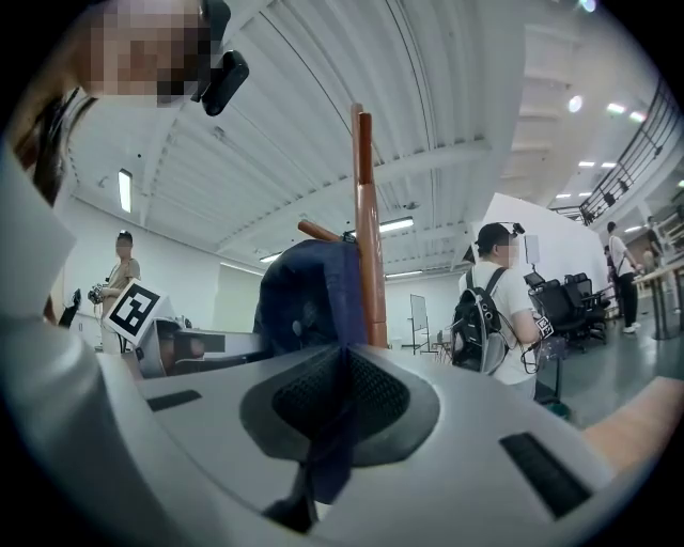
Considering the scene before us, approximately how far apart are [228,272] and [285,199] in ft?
10.85

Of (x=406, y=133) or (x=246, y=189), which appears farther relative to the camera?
(x=246, y=189)

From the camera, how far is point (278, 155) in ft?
5.19

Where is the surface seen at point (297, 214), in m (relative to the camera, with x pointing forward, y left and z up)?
(2.373, 0.695, 0.860)

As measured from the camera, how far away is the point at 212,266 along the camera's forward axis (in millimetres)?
3807

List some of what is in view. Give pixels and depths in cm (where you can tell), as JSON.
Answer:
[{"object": "pole", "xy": [369, 214], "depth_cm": 20.1}, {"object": "cap", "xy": [310, 299]}]

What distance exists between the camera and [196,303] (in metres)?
3.33

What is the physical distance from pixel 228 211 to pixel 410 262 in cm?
497.6

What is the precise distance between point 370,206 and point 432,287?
241.00 inches

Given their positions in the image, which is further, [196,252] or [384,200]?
[196,252]

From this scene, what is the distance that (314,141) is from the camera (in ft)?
4.75

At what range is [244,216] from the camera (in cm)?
270.8

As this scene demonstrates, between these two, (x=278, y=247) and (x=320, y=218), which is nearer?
(x=320, y=218)

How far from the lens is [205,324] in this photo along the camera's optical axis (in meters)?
3.45

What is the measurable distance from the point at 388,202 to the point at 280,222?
5.975ft

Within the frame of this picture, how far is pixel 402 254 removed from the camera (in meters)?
4.62

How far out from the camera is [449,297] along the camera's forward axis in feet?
16.46

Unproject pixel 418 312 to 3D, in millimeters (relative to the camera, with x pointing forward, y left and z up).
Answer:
(4239, -2140, -1210)
